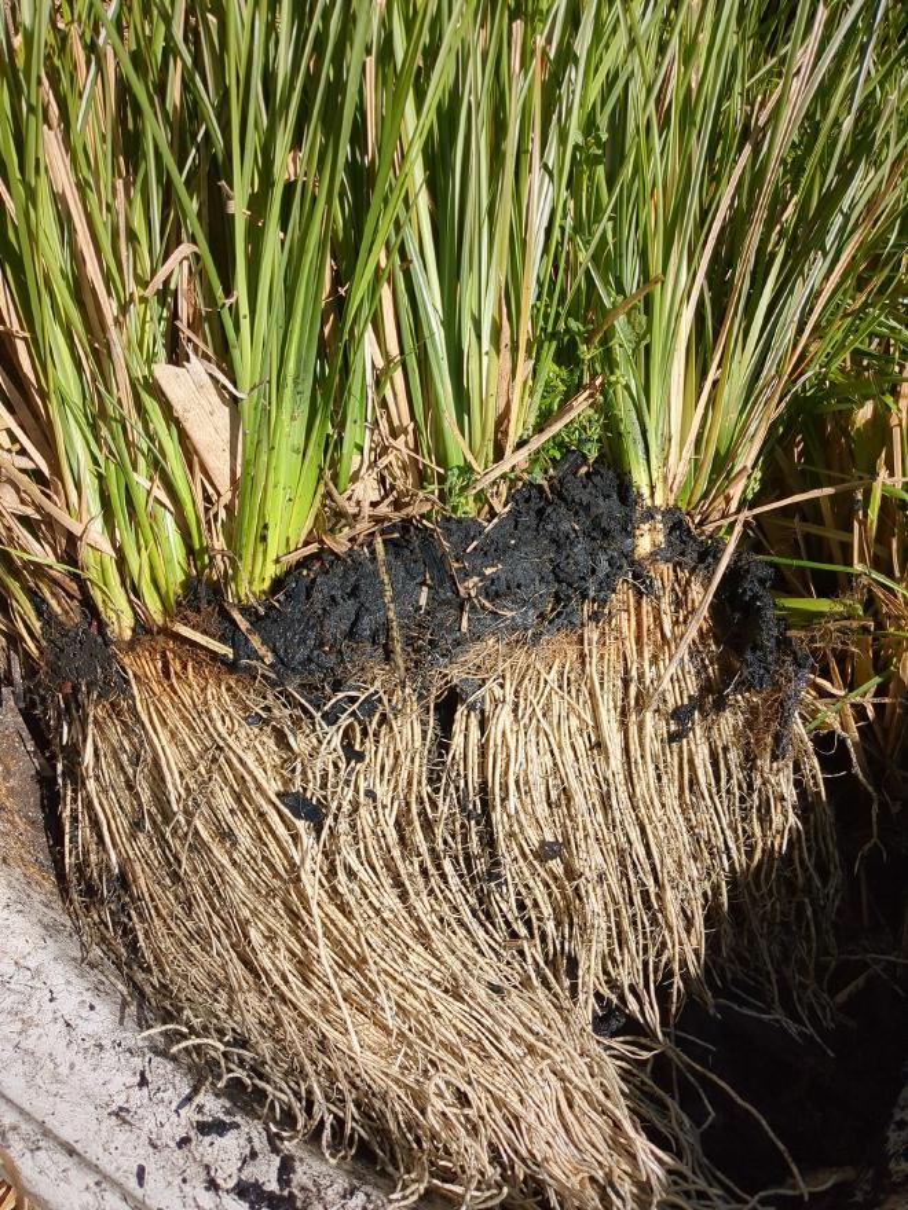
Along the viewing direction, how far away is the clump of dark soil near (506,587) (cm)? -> 52
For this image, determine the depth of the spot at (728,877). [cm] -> 56
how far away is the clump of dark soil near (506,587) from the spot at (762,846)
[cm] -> 17
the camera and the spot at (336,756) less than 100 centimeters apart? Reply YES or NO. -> YES
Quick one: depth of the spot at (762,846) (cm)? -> 56
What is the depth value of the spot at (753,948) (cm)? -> 56
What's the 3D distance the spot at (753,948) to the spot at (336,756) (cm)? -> 21
